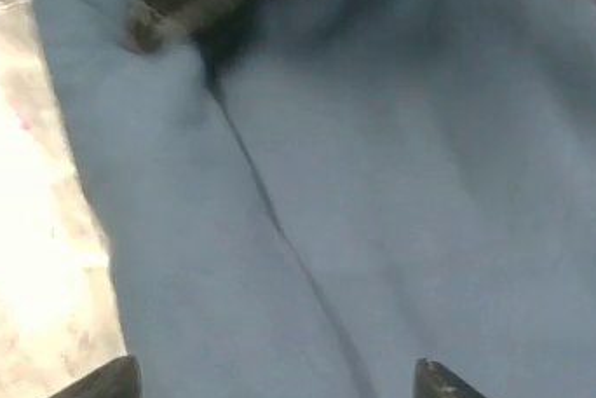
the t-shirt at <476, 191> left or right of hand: right
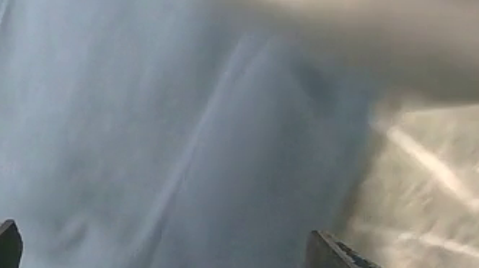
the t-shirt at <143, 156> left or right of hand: left
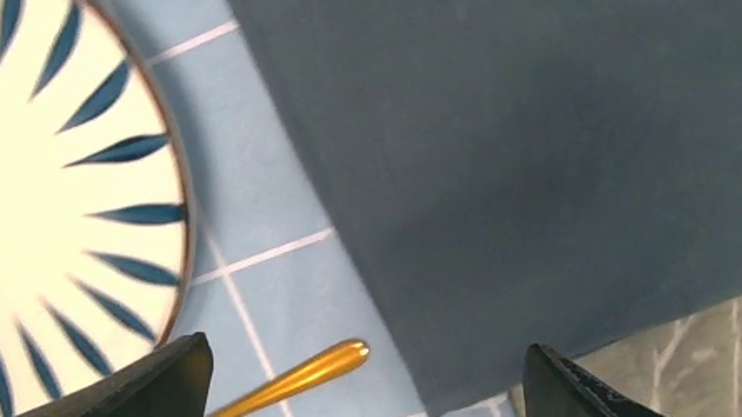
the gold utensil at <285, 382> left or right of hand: left
